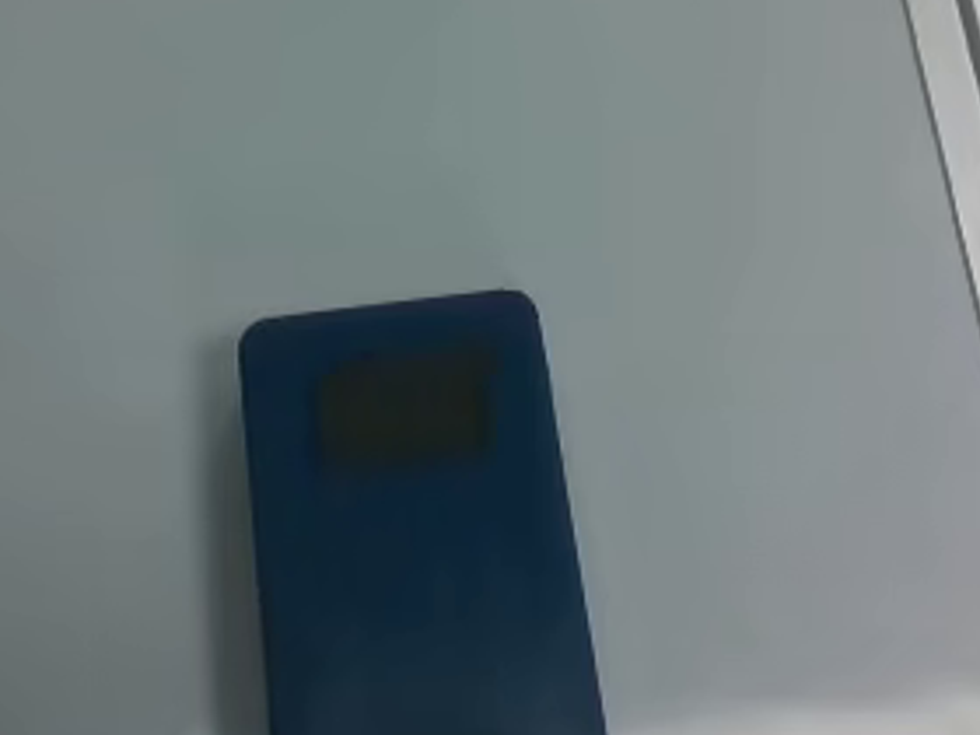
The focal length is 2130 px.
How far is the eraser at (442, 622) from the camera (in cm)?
34.7
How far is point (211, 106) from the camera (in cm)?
43.4
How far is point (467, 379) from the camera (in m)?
0.37
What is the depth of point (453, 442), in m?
0.36
